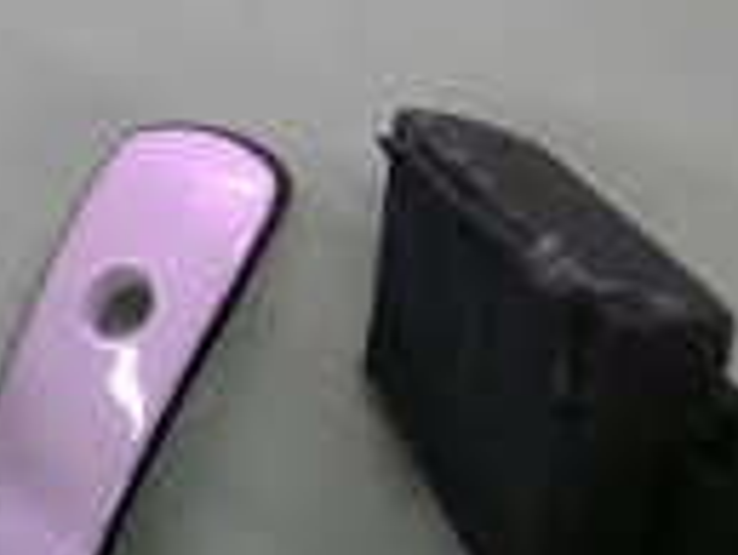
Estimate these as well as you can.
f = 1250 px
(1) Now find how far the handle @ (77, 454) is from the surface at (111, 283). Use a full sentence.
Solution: The vector from the surface at (111, 283) to the handle @ (77, 454) has a length of 1.6cm.
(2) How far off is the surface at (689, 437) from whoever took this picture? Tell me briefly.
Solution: The depth of the surface at (689, 437) is 7.7cm.
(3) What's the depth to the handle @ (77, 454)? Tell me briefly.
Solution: The camera sees the handle @ (77, 454) at a depth of 10.5cm.
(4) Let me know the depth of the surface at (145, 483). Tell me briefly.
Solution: The camera depth at the surface at (145, 483) is 10.9cm.
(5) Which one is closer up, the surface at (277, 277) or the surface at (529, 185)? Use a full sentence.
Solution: The nearer to the camera, of the surface at (277, 277) and the surface at (529, 185), is the surface at (529, 185).
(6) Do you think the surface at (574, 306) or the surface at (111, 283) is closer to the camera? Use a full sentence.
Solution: Between the surface at (111, 283) and the surface at (574, 306), the nearer to the camera turns out to be the surface at (574, 306).
